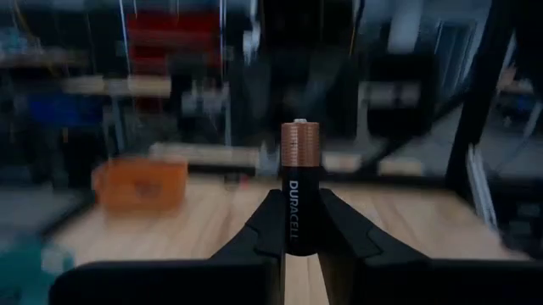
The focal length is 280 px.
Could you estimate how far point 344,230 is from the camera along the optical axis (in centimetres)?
7.1

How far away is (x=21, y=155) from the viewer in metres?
2.160

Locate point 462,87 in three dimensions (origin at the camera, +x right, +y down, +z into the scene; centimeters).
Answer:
(37.1, -13.2, 53.3)

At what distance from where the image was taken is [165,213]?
489 mm

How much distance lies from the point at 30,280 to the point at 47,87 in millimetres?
3574

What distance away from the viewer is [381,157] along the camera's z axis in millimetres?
587

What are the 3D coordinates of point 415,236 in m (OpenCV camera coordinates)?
(0.235, 0.135, 0.452)

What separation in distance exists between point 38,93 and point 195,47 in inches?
68.95

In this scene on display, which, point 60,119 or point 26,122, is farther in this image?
point 60,119

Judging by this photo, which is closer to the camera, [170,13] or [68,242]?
[68,242]

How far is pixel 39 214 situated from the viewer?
187.3 cm

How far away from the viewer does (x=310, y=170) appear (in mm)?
94

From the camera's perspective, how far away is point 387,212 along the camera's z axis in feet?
1.705

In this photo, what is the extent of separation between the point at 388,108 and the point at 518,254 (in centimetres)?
42.8

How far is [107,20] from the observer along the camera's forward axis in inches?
130.81

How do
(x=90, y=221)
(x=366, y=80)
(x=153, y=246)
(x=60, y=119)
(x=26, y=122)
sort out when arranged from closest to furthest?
(x=366, y=80) → (x=153, y=246) → (x=90, y=221) → (x=26, y=122) → (x=60, y=119)

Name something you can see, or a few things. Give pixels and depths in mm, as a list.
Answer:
- black-and-copper cylindrical battery (299, 186): 93 mm

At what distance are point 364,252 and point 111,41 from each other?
413.1 centimetres
